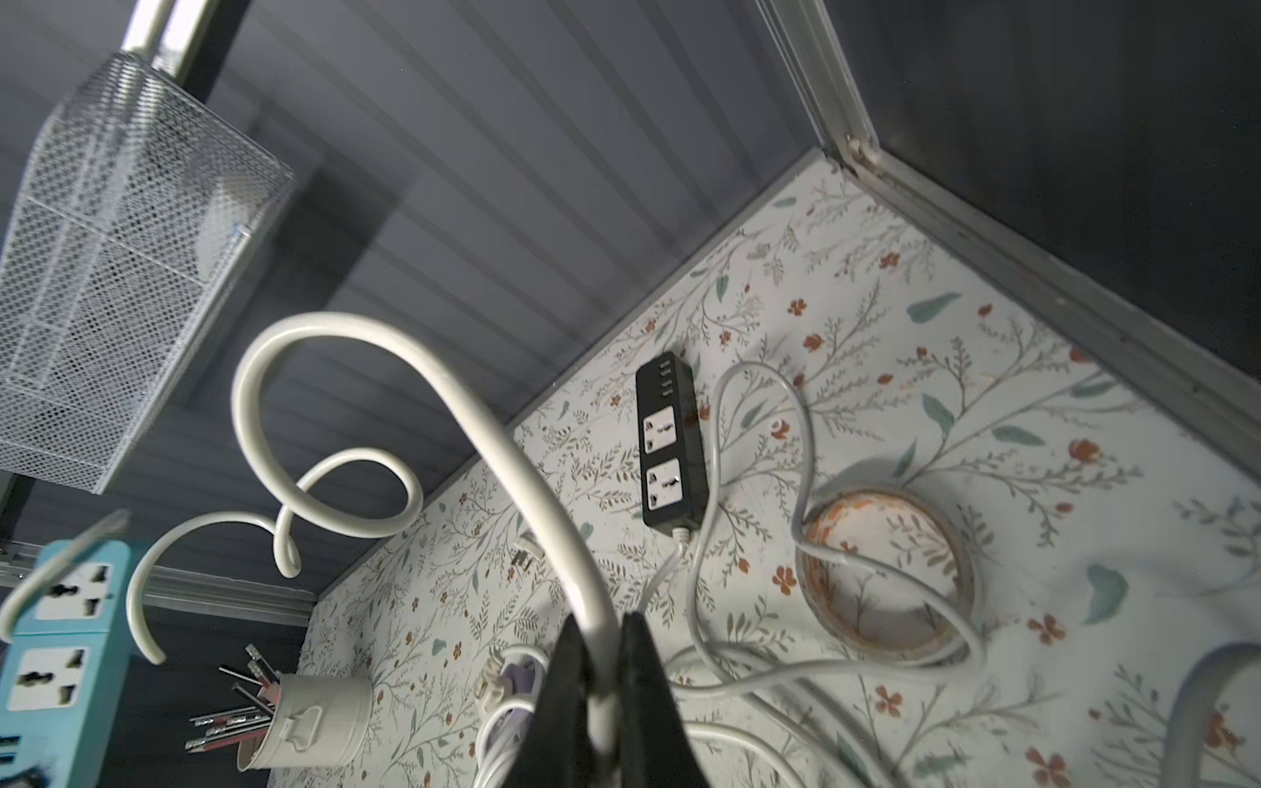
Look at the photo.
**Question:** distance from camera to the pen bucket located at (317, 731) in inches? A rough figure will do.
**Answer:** 21 in.

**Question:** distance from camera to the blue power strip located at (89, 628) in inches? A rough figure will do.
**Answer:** 12 in.

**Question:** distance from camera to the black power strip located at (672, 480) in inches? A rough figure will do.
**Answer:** 15 in.

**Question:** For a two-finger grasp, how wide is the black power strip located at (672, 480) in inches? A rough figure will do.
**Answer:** 2 in.

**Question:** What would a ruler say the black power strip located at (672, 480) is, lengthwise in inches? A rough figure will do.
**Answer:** 6 in.

